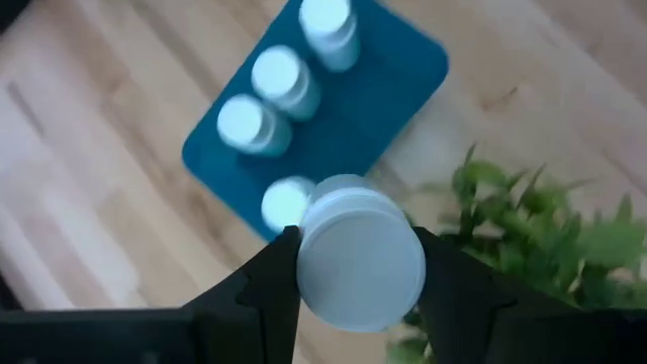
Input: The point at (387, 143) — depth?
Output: Approx. 0.295 m.
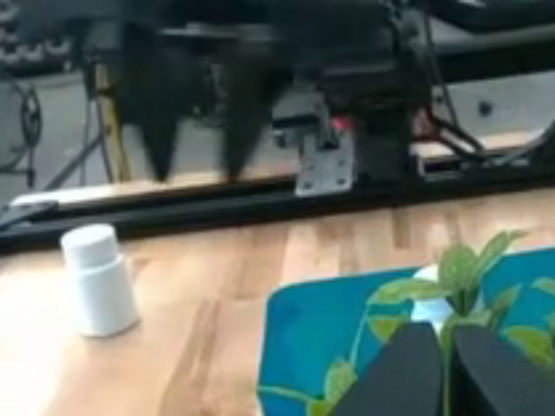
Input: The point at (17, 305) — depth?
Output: Approx. 0.712 m.
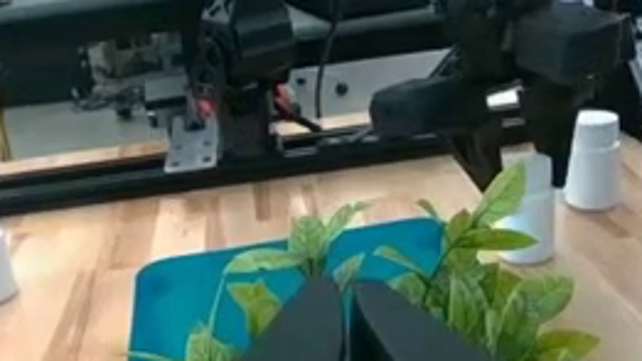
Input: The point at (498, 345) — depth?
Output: Approx. 0.256 m.
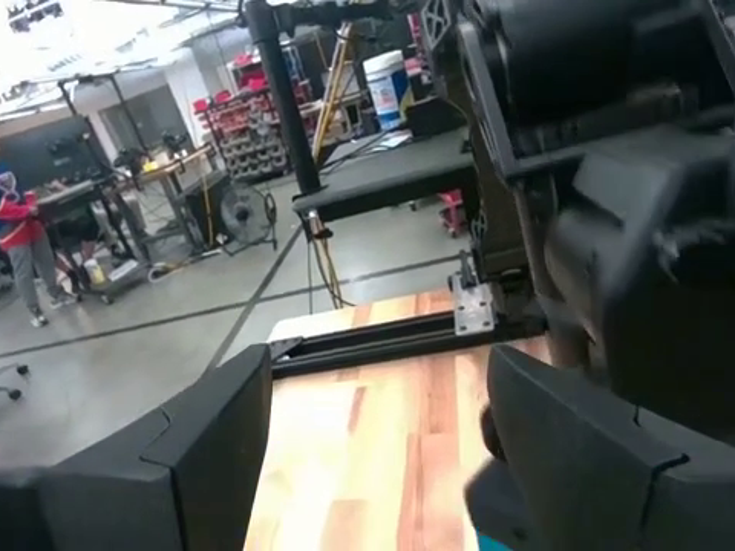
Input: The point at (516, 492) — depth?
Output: Approx. 0.206 m.
